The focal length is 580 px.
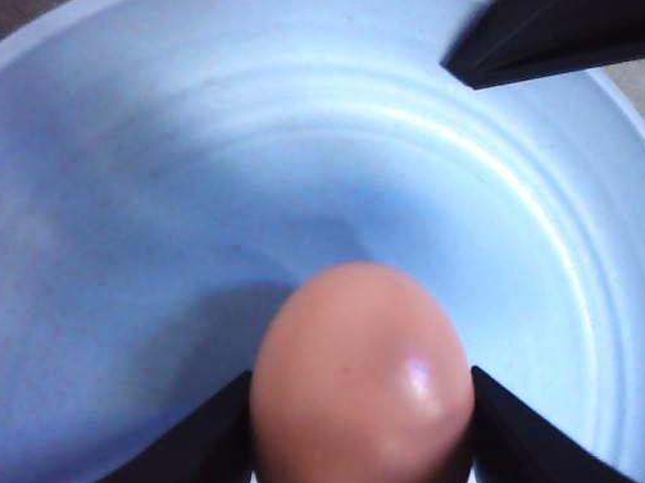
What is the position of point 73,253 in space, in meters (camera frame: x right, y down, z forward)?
(-0.053, 0.002, 0.129)

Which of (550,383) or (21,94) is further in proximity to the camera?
(550,383)

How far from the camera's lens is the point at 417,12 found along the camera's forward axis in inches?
4.95

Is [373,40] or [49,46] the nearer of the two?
[49,46]

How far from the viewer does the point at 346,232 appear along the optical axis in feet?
0.494

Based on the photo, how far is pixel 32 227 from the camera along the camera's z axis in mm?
123

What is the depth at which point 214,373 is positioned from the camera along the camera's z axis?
0.143 meters

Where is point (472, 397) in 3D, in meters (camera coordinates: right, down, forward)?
(0.028, 0.029, 0.107)

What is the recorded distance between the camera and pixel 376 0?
4.83 inches

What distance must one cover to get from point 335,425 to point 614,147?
0.108 metres

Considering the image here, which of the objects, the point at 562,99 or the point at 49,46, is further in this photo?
the point at 562,99

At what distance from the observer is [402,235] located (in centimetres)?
15.3

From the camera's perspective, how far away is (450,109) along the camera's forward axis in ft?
0.481

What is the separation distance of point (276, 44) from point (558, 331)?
10.9cm

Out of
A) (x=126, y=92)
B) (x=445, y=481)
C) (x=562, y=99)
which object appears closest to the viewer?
(x=445, y=481)

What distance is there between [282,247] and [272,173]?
1.9 cm

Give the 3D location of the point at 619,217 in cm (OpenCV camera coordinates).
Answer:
(8.1, -0.7, 15.4)

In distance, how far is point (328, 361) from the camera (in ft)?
0.313

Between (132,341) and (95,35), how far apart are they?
0.066 m

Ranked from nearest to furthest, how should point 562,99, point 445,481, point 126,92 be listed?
point 445,481, point 126,92, point 562,99

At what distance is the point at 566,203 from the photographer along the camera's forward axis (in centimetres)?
15.7

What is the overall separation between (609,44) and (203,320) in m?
0.105

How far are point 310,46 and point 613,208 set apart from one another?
0.092 m
